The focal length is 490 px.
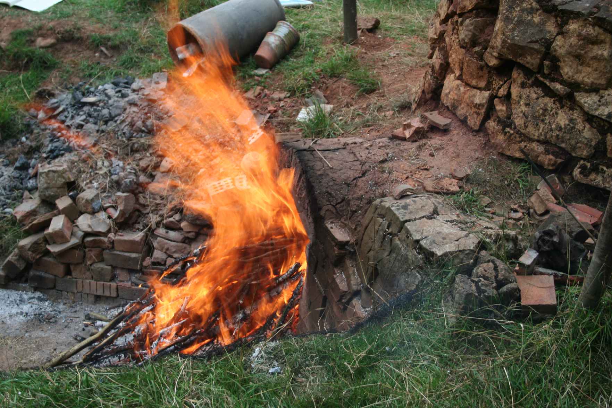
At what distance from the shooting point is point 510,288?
2695 mm

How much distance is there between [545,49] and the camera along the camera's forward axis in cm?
336

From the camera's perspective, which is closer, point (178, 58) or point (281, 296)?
point (281, 296)

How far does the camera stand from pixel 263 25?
23.6 ft

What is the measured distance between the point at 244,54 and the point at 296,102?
151cm

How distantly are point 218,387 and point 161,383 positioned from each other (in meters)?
0.32

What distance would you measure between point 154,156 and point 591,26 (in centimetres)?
440

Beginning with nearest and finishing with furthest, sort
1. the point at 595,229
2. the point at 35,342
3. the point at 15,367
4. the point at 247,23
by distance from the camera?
1. the point at 595,229
2. the point at 15,367
3. the point at 35,342
4. the point at 247,23

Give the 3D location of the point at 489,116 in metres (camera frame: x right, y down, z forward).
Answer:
(1.52, -0.73, 4.04)

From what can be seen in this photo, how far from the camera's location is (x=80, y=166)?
17.9 feet

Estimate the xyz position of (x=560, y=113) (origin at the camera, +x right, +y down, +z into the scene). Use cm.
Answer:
(178, -63, 341)

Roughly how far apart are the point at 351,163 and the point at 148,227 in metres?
2.37

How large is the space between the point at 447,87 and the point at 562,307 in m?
2.38

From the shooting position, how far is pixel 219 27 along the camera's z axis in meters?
6.70

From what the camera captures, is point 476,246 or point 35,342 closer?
point 476,246

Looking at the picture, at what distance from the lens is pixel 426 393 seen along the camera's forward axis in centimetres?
239

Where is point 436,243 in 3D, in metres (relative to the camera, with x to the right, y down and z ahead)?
(0.79, 0.24, 2.96)

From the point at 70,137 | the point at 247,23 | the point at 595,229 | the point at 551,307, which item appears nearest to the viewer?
the point at 551,307

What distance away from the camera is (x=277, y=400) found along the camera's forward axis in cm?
251

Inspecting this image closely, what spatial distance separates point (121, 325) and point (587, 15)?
13.6ft

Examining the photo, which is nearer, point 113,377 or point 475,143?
point 113,377

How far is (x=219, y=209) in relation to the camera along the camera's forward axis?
4.88 metres

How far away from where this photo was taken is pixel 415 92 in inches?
201
